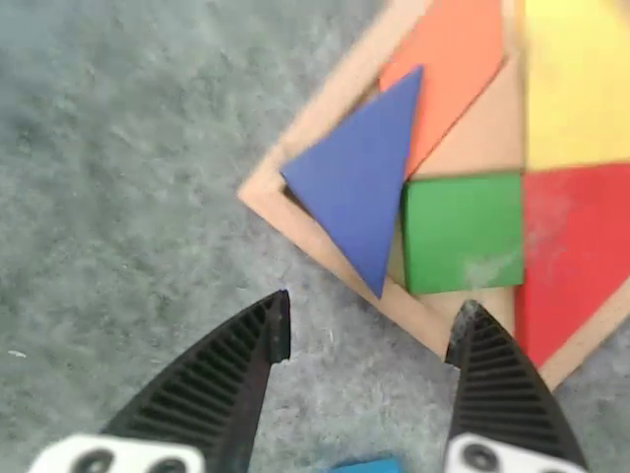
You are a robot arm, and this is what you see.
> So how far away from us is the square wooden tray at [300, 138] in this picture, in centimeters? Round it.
13 cm
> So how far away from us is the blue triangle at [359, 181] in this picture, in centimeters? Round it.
13 cm
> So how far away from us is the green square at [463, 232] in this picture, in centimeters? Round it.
13 cm
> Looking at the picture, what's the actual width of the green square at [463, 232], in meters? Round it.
0.04 m
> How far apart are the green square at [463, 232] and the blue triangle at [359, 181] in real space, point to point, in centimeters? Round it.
4 cm
